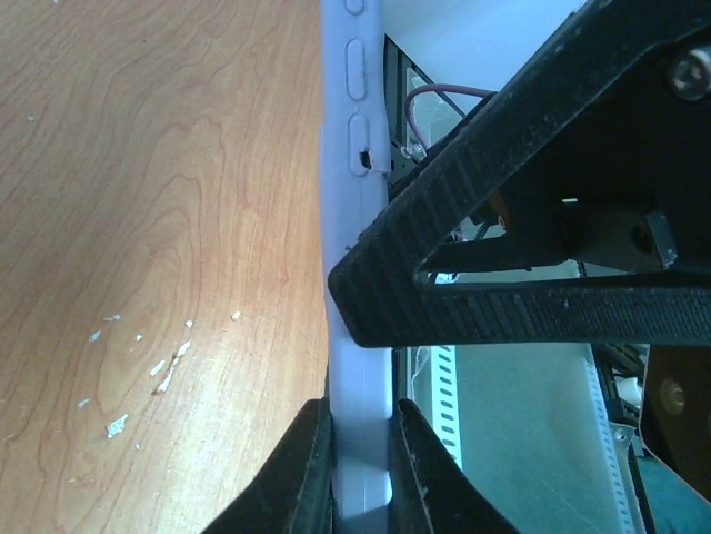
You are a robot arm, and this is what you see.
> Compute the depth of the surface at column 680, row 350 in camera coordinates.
roughly 12.3 centimetres
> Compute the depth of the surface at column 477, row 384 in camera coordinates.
roughly 43.9 centimetres
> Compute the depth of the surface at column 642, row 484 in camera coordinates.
roughly 61.2 centimetres
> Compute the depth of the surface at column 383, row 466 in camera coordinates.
roughly 6.3 centimetres
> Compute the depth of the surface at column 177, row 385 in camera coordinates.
roughly 24.1 centimetres
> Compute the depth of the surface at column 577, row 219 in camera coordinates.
roughly 14.3 centimetres
